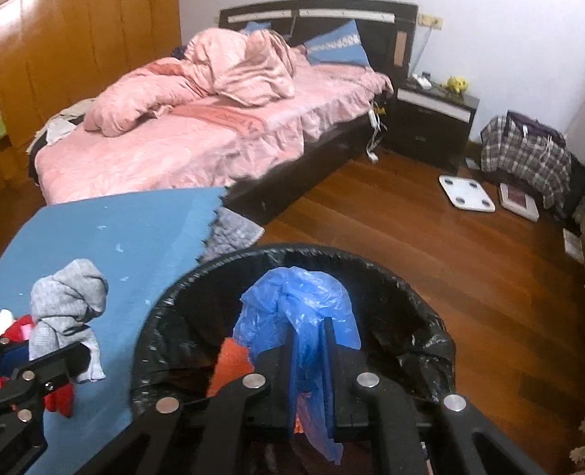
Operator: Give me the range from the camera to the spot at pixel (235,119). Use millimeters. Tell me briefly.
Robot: Approximately 948 mm.
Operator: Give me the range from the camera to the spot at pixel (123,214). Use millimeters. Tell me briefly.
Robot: Approximately 474 mm.
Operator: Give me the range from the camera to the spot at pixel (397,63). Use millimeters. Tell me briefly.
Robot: Approximately 1571 mm.
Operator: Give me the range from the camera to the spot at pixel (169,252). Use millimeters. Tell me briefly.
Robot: Approximately 396 mm.
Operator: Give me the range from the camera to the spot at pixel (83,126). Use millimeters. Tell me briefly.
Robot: Approximately 1194 mm.
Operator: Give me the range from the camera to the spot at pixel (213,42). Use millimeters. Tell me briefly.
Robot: Approximately 1069 mm.
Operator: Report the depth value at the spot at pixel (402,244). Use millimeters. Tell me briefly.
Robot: Roughly 1107 mm from the viewpoint.
